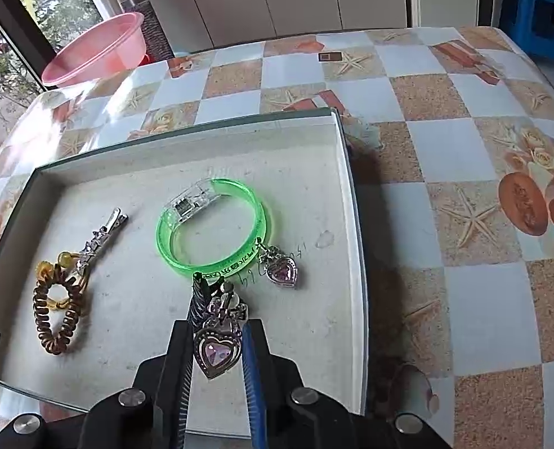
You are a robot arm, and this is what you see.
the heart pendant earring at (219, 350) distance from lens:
11.9 centimeters
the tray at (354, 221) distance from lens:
19.0 centimeters
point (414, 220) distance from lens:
21.7 centimeters
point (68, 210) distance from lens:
28.4 centimeters
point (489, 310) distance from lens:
17.4 centimeters
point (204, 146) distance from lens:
27.0 centimeters
